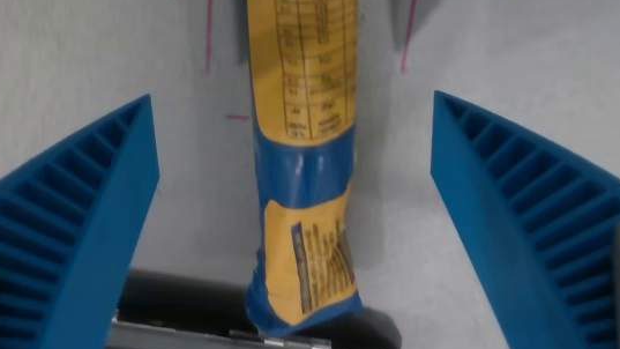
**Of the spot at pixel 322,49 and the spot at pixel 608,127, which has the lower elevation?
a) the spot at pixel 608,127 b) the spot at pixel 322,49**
a) the spot at pixel 608,127

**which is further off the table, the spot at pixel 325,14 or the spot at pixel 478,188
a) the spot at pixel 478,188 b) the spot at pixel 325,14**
a) the spot at pixel 478,188

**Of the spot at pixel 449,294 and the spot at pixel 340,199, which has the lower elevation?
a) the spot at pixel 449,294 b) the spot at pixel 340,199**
a) the spot at pixel 449,294

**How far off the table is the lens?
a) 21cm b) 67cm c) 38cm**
a) 21cm

